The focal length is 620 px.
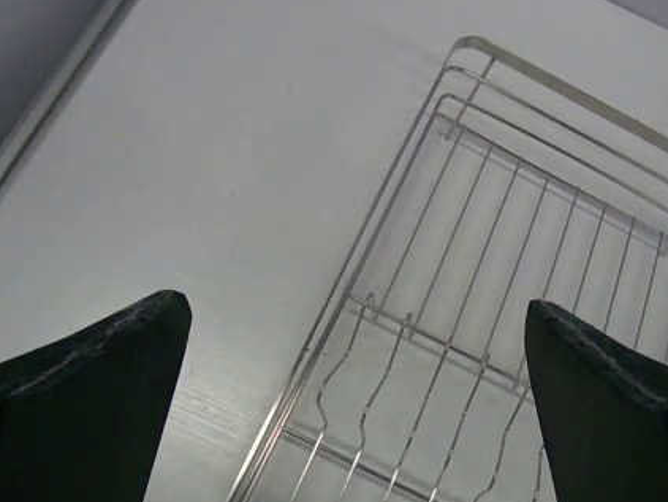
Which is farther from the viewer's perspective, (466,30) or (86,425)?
(466,30)

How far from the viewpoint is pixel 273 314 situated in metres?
0.481

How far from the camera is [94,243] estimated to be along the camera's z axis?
477 mm

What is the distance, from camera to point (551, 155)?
58.3cm

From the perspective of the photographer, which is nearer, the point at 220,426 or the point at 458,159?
the point at 220,426

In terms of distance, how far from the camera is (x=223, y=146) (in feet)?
1.716

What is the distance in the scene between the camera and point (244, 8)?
1.892 feet

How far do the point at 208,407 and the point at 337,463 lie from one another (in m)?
0.101

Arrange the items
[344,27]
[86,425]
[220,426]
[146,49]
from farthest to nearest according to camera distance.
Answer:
[344,27]
[146,49]
[220,426]
[86,425]

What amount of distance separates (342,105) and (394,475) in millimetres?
315

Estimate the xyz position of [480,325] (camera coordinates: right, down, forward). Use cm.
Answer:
(12.1, 6.1, 50.9)

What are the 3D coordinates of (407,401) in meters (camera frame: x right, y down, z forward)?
(0.057, 0.115, 0.476)

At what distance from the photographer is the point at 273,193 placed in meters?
0.516

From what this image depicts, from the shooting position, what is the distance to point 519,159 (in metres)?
0.574

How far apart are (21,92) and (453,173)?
0.371 m

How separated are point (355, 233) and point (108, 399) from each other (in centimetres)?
41.1

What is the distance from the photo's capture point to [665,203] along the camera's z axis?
1.933 ft

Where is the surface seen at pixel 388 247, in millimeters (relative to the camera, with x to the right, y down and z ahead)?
(46, -3, 518)

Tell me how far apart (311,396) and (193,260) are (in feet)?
0.448

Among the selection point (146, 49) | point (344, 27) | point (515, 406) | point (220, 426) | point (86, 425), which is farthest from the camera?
point (344, 27)

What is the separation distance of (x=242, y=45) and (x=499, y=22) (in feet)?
0.877

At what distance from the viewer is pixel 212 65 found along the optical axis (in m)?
0.549

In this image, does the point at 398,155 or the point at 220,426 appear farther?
the point at 398,155
